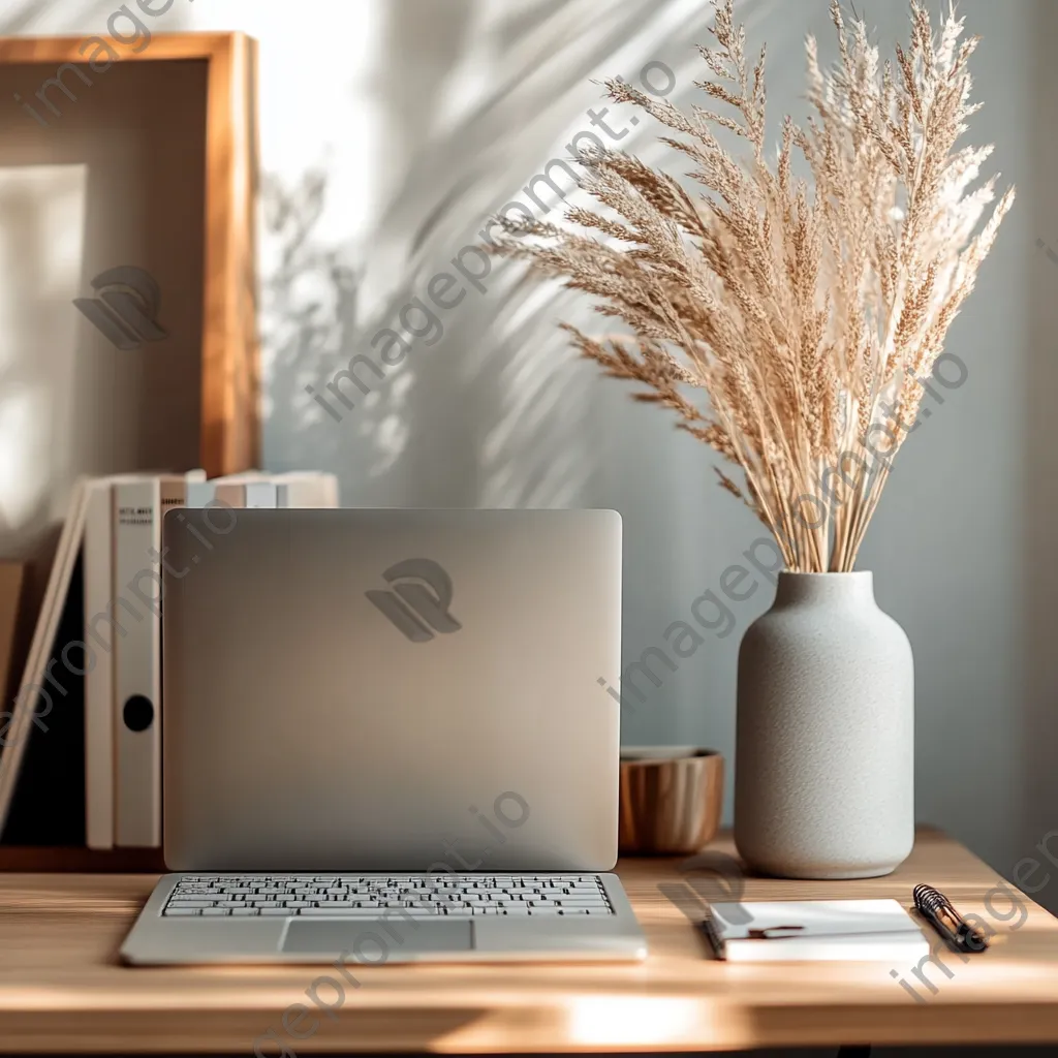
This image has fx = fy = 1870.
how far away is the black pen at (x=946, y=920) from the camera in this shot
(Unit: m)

~1.18 m

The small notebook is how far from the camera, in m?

~1.13 m

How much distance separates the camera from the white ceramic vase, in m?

~1.29 m

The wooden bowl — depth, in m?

~1.37 m

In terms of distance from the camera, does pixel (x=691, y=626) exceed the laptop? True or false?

true

